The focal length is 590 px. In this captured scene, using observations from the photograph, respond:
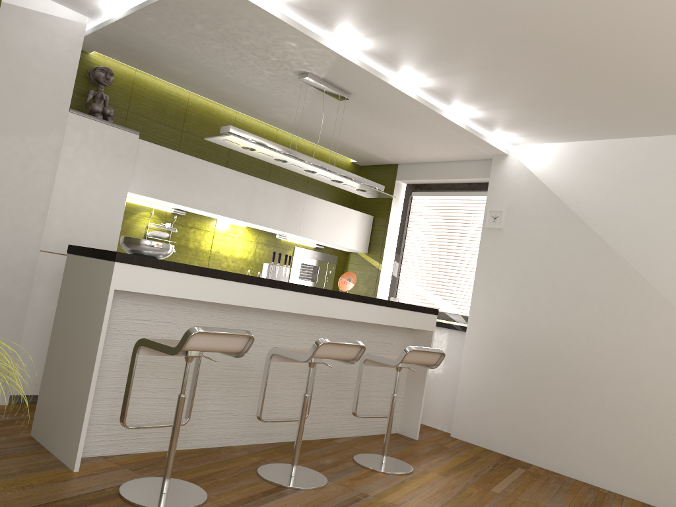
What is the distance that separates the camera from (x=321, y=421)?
448cm

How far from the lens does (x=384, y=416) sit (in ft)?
14.0

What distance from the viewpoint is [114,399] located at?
3.30m

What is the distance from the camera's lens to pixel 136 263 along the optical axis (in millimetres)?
3118

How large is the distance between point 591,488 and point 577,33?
3227mm

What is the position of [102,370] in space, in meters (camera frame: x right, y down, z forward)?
(-1.30, 0.64, 3.24)

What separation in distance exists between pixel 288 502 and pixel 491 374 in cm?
272

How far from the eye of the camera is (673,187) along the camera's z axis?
4448mm

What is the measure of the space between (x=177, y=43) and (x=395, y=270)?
342 cm

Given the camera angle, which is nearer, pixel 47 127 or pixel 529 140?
pixel 47 127

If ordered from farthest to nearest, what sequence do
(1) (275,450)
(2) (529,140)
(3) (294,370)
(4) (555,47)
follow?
(2) (529,140) > (3) (294,370) > (1) (275,450) > (4) (555,47)

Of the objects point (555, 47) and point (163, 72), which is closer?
point (555, 47)

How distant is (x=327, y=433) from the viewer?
4536 mm

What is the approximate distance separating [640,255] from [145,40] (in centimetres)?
404

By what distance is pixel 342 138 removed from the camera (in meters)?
5.88

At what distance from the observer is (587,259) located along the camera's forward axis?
15.8 feet

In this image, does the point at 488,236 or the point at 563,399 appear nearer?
the point at 563,399

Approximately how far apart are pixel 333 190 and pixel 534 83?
3.02m

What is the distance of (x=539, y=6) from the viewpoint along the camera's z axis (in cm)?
304

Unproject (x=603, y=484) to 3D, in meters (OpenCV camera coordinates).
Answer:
(2.01, 1.75, 4.44)

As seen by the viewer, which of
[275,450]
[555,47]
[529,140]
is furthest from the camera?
[529,140]

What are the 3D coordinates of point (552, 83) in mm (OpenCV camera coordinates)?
(1450, -1147, 3952)

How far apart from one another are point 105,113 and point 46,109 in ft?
1.76
